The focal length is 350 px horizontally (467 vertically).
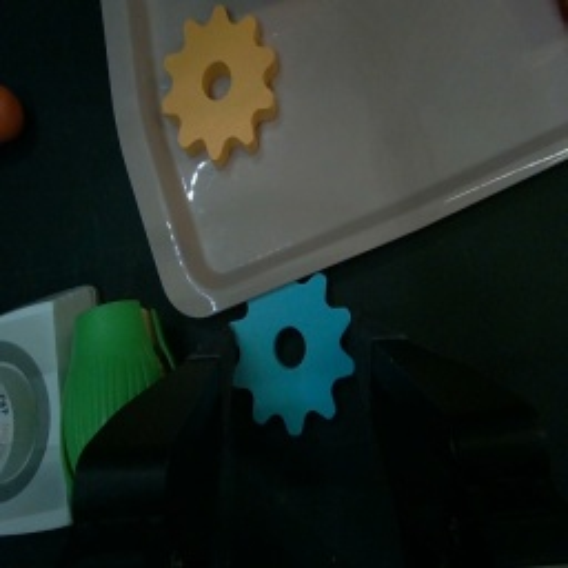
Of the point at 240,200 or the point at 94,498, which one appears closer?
the point at 94,498

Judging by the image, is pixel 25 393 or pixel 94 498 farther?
pixel 25 393

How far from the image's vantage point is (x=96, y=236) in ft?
0.513

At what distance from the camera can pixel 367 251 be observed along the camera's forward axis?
0.483ft

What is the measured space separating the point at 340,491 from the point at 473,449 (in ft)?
0.275

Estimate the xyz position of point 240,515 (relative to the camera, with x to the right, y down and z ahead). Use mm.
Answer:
(-19, 73, 147)

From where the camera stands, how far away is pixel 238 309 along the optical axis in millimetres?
150

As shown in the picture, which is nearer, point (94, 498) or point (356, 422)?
point (94, 498)

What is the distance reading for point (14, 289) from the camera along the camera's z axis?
15.8cm

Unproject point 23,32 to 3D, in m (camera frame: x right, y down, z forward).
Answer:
(-0.124, -0.091, 0.164)

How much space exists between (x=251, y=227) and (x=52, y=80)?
0.359ft

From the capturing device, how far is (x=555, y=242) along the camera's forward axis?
0.141m

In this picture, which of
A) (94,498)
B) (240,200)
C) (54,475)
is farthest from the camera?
(240,200)

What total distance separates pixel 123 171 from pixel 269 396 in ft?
0.327

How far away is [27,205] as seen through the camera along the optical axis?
0.525ft

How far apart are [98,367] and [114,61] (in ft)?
0.327

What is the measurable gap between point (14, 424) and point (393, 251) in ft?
0.495

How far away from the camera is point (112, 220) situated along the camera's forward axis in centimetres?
15.6

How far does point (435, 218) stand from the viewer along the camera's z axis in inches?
5.57

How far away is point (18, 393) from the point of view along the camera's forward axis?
0.401 feet

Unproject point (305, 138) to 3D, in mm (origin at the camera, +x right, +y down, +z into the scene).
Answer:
(9, -48, 150)

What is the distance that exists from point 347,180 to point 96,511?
122mm

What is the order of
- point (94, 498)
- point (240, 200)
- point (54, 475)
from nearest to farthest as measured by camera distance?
1. point (94, 498)
2. point (54, 475)
3. point (240, 200)
